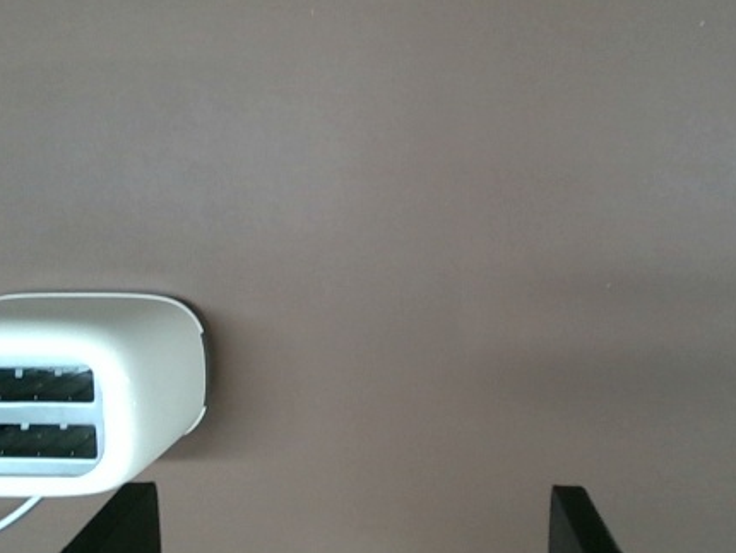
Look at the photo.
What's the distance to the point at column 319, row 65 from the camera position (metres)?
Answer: It's about 0.600 metres away.
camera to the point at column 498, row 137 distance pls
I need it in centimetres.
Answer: Around 59.3 centimetres.
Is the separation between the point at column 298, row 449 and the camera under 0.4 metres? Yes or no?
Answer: No.
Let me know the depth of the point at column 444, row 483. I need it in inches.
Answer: The camera is 24.6 inches from the point at column 444, row 483.
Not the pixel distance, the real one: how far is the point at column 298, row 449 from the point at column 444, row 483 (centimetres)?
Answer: roughly 14.1 centimetres
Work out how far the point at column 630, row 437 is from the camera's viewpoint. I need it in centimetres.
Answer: Roughly 60.7 centimetres from the viewpoint.
